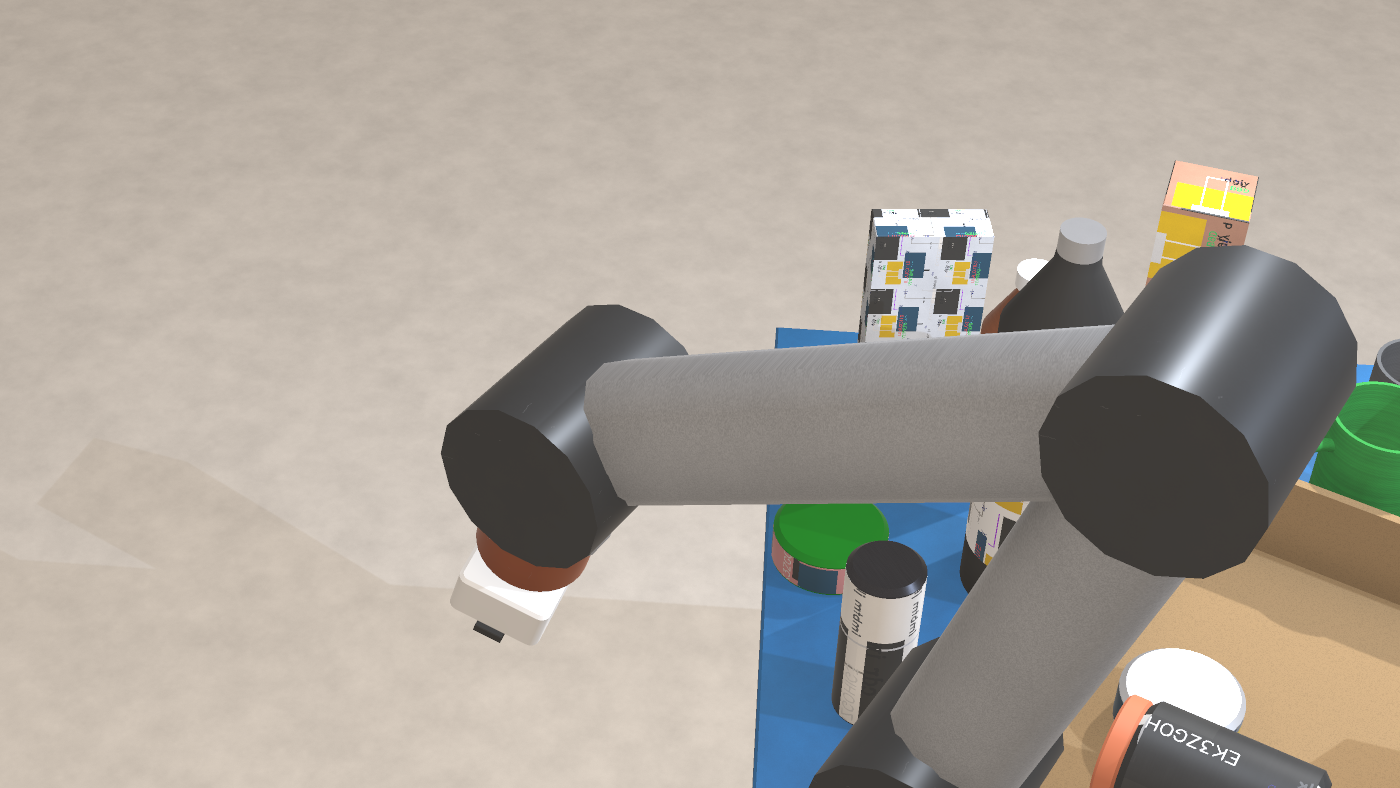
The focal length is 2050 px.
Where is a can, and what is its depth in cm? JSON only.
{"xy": [822, 542], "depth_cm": 148.8}
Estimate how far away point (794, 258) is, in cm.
332.9
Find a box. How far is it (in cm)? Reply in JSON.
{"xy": [925, 273], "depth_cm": 158.8}
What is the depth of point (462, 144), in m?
3.557
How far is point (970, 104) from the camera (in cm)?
371.7
